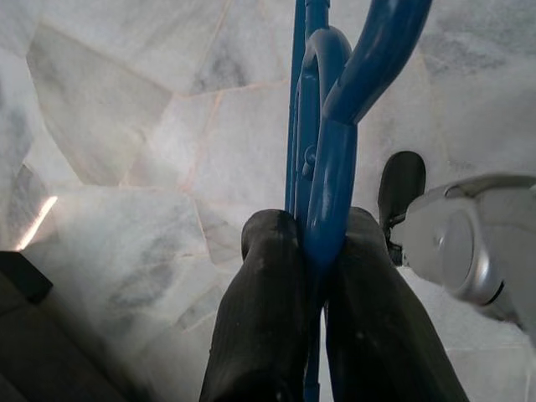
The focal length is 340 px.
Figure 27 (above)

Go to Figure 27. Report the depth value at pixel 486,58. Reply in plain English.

53.9 cm.

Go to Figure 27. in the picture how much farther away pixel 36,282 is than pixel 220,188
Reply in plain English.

Pixel 36,282 is farther by 11.4 cm.

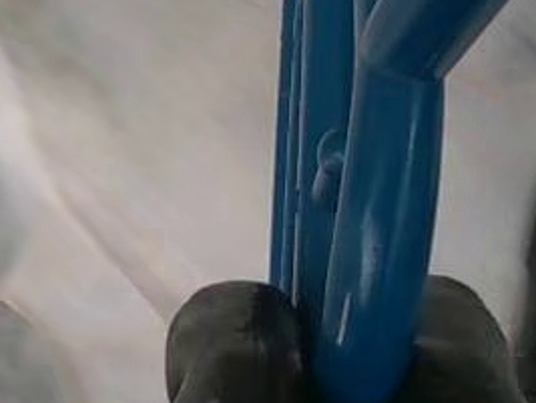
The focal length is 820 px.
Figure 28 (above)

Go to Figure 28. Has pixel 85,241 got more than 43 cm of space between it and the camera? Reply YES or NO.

YES

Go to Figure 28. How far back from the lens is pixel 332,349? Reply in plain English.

I'd say 7.1 cm.

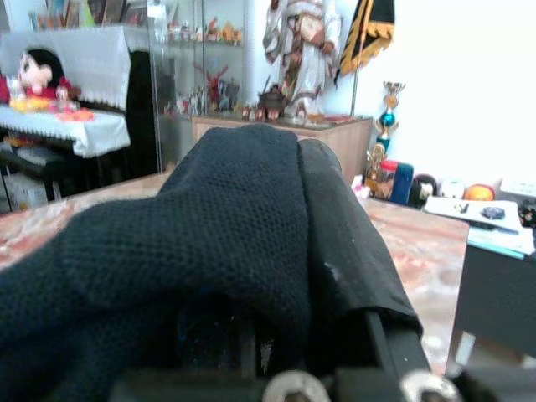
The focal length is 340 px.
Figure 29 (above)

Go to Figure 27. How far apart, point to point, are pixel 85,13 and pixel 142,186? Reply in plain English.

Best guess: 37.3 cm.

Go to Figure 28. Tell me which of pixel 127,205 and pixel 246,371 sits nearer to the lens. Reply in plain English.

pixel 246,371

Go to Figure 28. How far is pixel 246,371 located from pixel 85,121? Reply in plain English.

approx 59.2 cm

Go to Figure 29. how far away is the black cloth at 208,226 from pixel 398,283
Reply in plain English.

It's about 4.6 cm.

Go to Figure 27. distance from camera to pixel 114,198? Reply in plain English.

Estimated at 73.9 cm.

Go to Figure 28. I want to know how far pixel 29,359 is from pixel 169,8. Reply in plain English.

It comes to 31.1 cm.

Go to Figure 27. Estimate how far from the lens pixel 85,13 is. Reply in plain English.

It's 69.0 cm away.

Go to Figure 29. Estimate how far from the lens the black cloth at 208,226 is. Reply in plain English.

Estimated at 6.9 cm.

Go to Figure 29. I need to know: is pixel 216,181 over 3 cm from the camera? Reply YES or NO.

YES

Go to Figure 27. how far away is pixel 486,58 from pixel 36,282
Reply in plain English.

~102.4 cm

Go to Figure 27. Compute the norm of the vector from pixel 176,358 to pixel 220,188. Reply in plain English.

roughly 41.7 cm

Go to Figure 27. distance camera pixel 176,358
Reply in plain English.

Roughly 77.8 cm.

